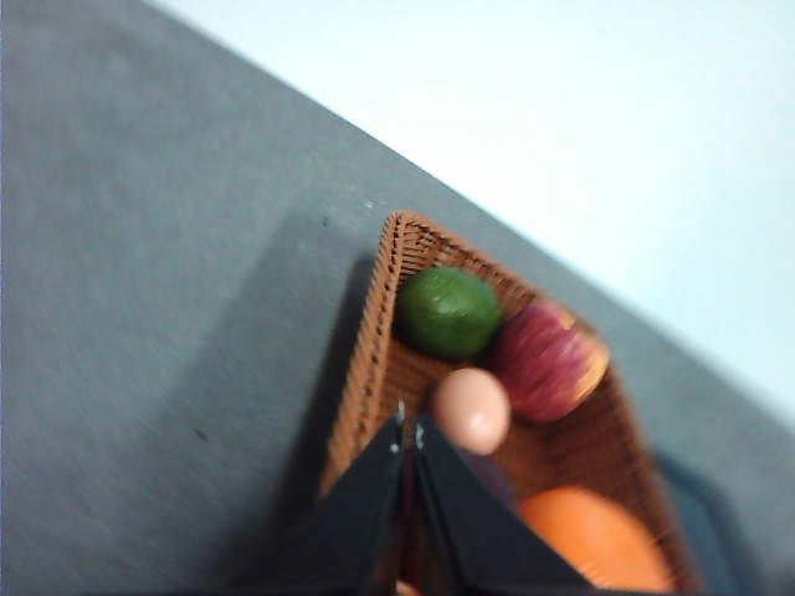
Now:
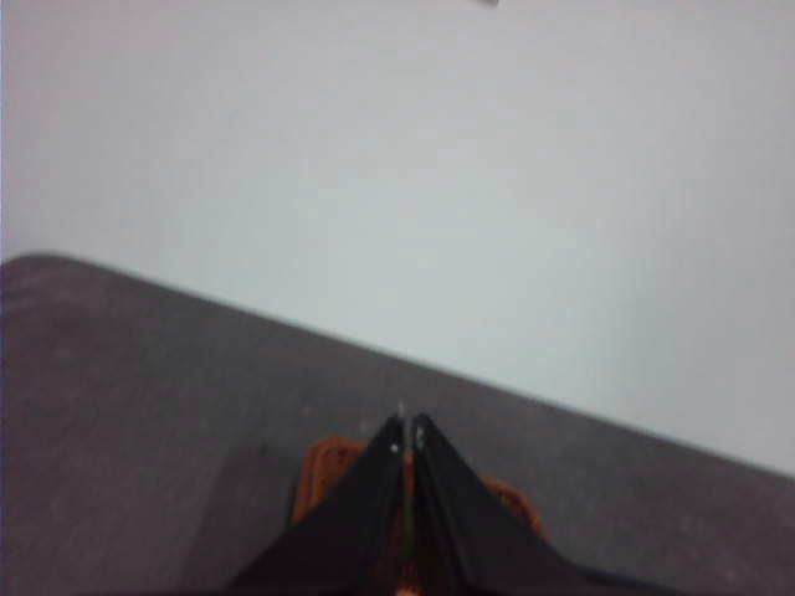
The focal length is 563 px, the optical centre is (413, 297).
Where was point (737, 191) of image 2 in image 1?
out of view
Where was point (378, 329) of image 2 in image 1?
[445, 157]
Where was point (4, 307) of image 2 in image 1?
[58, 4]
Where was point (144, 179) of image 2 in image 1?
out of view
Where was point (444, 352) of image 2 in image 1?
[507, 200]
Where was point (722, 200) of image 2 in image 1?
out of view
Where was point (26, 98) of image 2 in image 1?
out of view
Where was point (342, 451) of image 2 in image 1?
[422, 229]
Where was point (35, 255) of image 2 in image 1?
out of view
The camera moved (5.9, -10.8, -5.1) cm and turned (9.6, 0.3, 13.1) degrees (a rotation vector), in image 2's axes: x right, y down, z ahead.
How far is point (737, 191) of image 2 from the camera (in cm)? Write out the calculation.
In image 1: out of view, so can't triangulate
Estimated depth ≈ 75.2 cm
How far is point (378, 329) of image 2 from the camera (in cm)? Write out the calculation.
In image 1: (445, 157)
Lens distortion: small
With the camera's turn undone = (445, 157) rotated by (-9.6, -0.3, -13.1) degrees = (420, 250)
Disparity in y = 250 − 329 = -79 px
Pixels from centre = 250 − 297 = -47 px
Depth = (focal length × move down − pixels from centre × move ahead) / disparity = (563 × (-10.8) − (-47) × (-5.1)) / (-79) = (-6080.4 − 239.7) / (-79) = -6320.1 / (-79) = 80.0 cm
